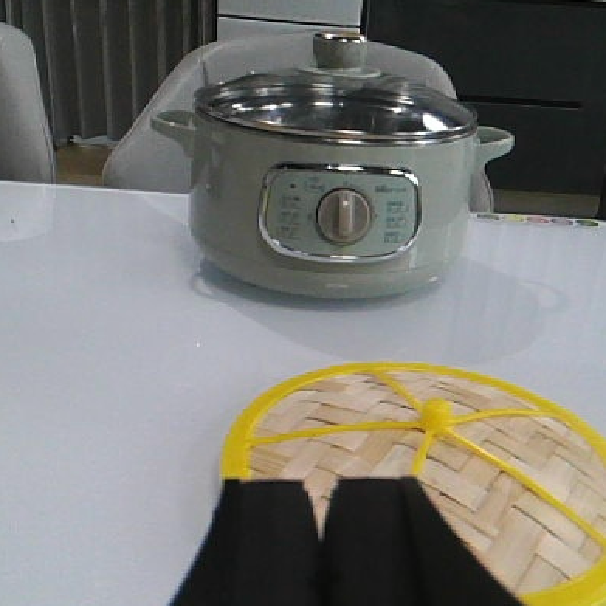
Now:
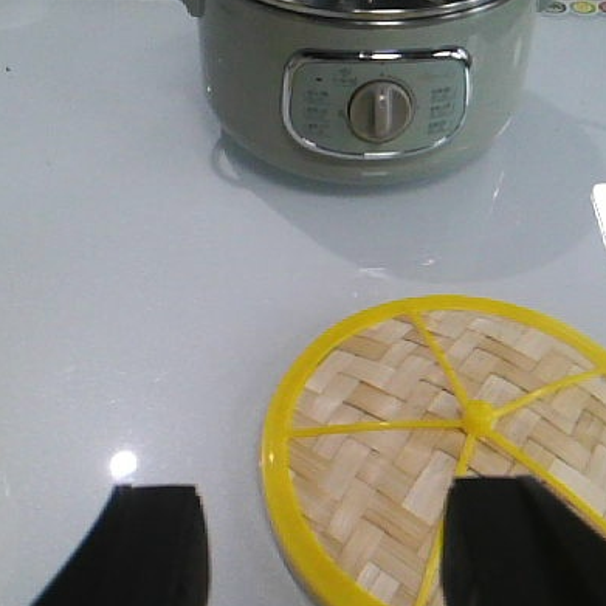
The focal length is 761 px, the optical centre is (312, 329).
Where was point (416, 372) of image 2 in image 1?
[376, 398]
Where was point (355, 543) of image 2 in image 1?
hidden
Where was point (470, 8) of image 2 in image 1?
[417, 139]
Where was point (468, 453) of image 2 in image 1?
[427, 446]
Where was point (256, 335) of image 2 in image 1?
[221, 392]
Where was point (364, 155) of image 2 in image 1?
[330, 258]
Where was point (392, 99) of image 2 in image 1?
[355, 204]
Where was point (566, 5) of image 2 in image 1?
[499, 217]
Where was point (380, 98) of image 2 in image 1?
[344, 203]
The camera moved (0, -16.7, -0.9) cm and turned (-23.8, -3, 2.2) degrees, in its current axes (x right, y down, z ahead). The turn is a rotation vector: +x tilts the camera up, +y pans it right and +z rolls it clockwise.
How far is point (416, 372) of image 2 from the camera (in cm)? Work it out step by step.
Match in image 1: (376, 398)
Lens distortion: small
Without the rotation = (376, 398) rotated by (23.8, 3, -2.2) degrees = (418, 68)
Parallax in y = 68 - 372 = -304 px
Pixels from centre = 68 - 329 = -261 px
Depth = (focal length · move down - pixels from centre · move ahead) / parallax = (761 · (-16.7) - (-261) · (-0.9)) / (-304) = (-12708.7 - 234.9) / (-304) = -12943.6 / (-304) = 42.6 cm
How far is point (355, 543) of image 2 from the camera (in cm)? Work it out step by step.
Match in image 1: hidden, so can't triangulate
Estimated depth ≈ 36.6 cm
